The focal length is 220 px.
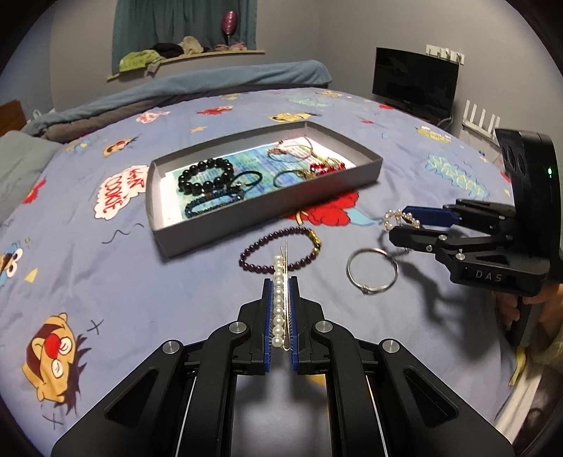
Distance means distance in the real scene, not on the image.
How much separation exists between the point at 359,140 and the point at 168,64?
2.104 metres

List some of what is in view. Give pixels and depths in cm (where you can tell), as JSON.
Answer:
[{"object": "straight pearl hair clip", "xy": [280, 299], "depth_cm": 11.3}, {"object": "bed", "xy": [106, 281], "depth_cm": 16.1}, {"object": "purple bead bracelet", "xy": [263, 269]}, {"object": "silver bangle", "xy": [372, 270]}]

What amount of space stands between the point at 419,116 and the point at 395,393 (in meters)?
1.696

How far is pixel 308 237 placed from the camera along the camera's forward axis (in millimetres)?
208

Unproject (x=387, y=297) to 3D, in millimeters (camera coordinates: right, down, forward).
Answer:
(86, 53, 154)

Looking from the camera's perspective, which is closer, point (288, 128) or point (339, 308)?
point (339, 308)

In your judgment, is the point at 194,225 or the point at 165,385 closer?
the point at 165,385

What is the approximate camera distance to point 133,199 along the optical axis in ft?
0.832

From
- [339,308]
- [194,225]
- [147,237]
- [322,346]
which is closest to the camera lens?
[322,346]

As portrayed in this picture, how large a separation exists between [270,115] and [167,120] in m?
0.359

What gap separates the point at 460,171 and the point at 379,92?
1.496 meters

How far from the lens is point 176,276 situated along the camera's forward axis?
176mm

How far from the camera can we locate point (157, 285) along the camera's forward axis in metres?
0.167

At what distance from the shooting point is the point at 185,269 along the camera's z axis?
182 millimetres

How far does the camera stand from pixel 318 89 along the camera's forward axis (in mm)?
1008

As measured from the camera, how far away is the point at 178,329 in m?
0.138

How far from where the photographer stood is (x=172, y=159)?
302mm

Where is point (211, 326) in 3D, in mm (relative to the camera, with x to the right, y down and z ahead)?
(-51, 69, 143)
